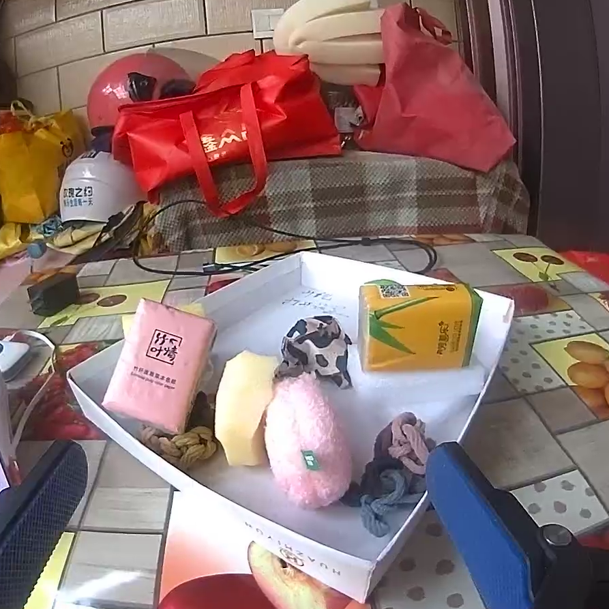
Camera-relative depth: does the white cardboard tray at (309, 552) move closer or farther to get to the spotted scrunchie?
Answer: Farther.
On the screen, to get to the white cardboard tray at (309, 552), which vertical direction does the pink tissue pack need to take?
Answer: Down.
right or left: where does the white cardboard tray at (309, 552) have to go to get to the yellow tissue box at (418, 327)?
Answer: Right.
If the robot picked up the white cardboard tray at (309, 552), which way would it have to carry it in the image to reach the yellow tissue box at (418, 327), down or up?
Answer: Up.
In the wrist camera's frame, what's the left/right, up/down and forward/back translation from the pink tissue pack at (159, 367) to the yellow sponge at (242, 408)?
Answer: Right 4.9 centimeters, down 1.9 centimeters, back 2.2 centimeters.
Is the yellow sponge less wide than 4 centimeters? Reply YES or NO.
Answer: YES.
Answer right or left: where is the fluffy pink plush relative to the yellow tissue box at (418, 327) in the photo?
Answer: Left.
